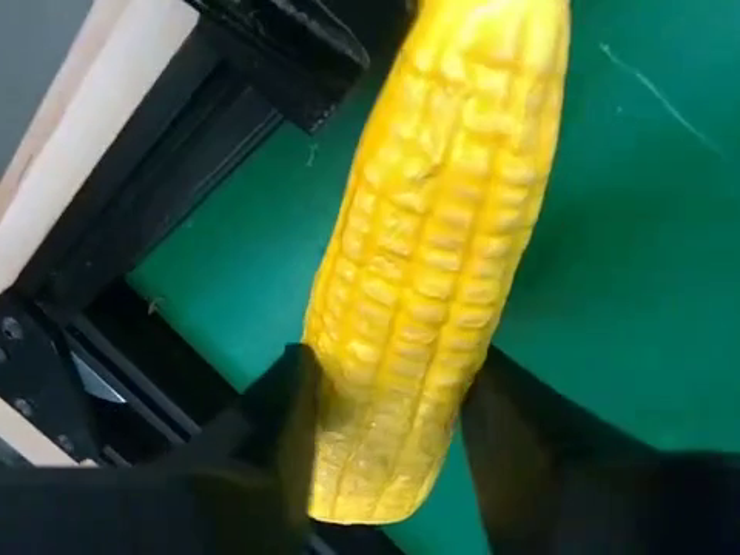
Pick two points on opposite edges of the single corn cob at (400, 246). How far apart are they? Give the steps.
Real size ≈ 3.3 cm
Edge pixels: (335, 225), (512, 282)
Size in the image = sqrt((512 - 335)^2 + (282 - 225)^2) = 186 px
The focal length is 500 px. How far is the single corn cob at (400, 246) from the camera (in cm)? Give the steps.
Distance = focal length * real size / size in the image = 500 * 3.3 / 186 = 8.9 cm
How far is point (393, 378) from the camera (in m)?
0.093
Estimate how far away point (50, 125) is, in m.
0.129
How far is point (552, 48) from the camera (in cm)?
7.1
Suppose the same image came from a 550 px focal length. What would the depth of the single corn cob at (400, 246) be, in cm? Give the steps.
Distance = focal length * real size / size in the image = 550 * 3.3 / 186 = 9.8 cm
